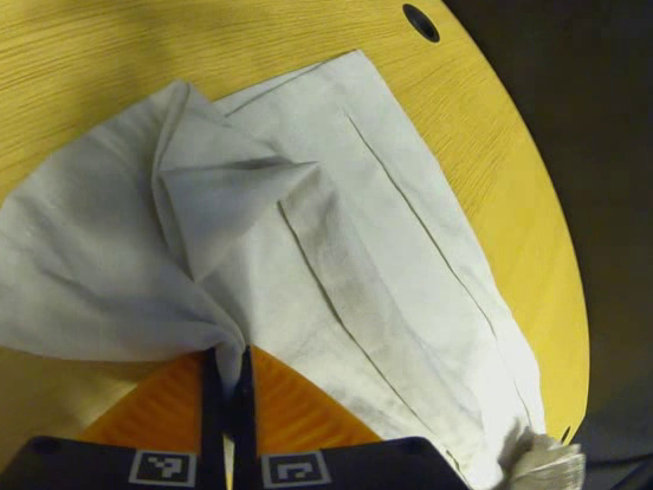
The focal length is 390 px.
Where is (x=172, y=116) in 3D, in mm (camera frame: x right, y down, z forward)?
(-66, -63, 145)

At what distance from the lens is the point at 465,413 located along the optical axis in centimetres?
23.6

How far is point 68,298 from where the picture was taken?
4.51 inches

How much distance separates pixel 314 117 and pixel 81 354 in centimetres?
17.6

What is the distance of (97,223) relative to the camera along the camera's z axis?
0.407 ft

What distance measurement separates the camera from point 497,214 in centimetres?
30.4

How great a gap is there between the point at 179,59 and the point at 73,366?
16.7cm

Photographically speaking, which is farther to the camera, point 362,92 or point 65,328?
point 362,92

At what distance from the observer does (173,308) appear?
135mm

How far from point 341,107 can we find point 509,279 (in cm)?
21.7

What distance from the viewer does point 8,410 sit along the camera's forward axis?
0.318 feet

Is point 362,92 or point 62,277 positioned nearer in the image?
point 62,277

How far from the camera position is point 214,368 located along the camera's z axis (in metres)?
0.13

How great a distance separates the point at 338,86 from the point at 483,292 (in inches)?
7.62

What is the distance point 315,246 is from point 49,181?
123 millimetres

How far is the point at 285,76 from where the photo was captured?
0.623ft

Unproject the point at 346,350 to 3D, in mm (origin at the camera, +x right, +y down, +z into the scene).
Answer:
(12, 61, 187)

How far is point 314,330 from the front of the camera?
17.7cm

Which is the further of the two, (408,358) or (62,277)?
(408,358)

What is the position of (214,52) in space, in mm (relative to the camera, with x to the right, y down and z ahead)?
(-54, -113, 165)

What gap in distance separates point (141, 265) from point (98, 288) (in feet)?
0.06
